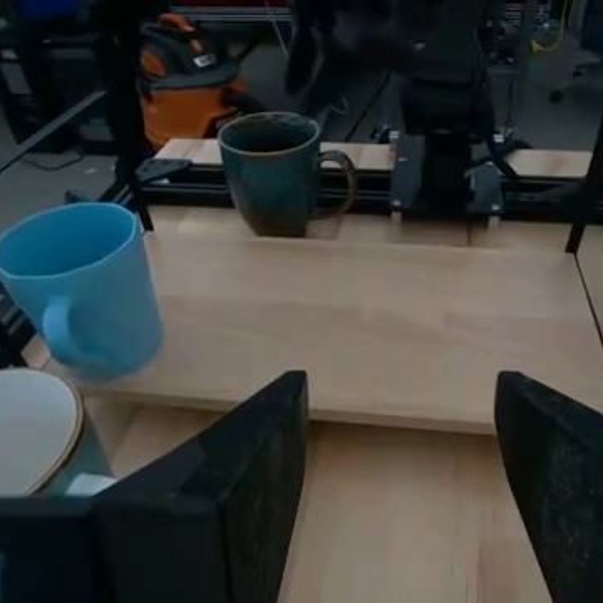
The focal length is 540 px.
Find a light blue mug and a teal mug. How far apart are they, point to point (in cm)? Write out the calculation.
Light blue mug: at (108, 309), depth ≈ 33.8 cm
Teal mug: at (275, 158), depth ≈ 50.0 cm
Difference in the image plane ≈ 15.9 cm
Depth difference = 50.0 - 33.8 = 16.2 cm
Distance = √(difference in the image plane² + depth difference²) = √(15.9² + 16.2²) = 22.7 cm
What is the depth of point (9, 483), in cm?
23.6
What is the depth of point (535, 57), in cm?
359.8
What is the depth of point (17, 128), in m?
2.78
